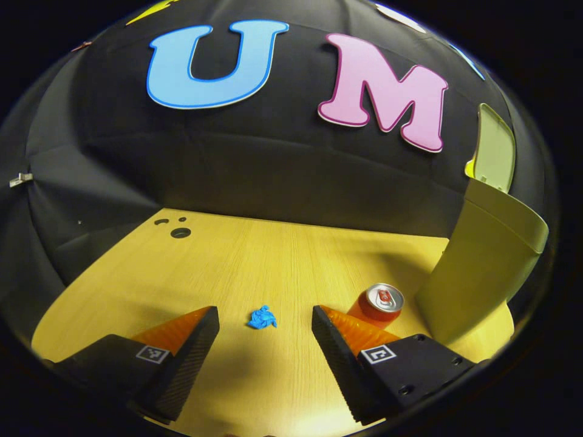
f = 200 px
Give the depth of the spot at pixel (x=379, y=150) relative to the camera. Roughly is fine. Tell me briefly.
Approximately 411 millimetres.

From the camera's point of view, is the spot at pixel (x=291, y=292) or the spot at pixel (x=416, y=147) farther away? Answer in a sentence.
It would be the spot at pixel (x=416, y=147).

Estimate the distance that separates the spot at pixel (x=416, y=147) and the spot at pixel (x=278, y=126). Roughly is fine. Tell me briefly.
About 351 millimetres.

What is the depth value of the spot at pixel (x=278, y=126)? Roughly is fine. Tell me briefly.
380 millimetres, roughly.

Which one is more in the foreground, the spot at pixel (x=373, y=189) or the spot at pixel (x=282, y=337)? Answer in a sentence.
I'd say the spot at pixel (x=282, y=337).

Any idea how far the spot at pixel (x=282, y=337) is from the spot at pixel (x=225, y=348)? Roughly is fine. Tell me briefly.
roughly 84 millimetres

